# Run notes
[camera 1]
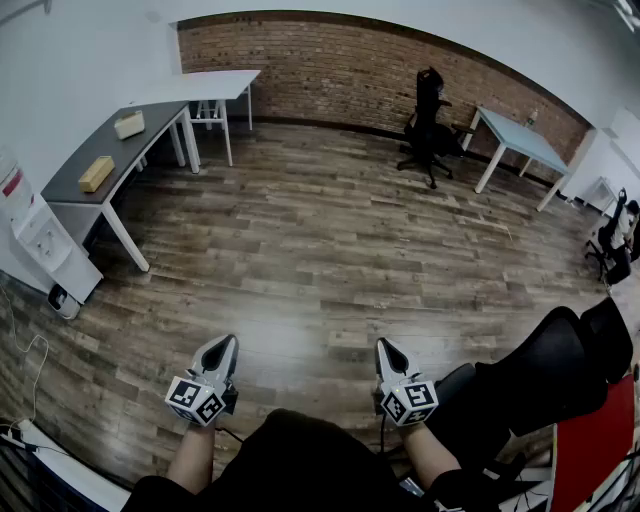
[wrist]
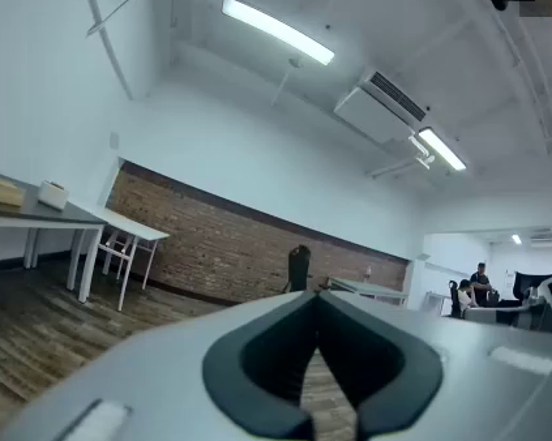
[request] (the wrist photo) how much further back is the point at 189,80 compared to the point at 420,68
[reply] Roughly 0.82 m
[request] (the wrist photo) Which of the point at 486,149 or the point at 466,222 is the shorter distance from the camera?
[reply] The point at 486,149
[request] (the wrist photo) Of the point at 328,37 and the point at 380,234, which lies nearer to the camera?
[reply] The point at 328,37
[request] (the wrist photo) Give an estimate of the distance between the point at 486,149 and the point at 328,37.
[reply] Roughly 2.83 m
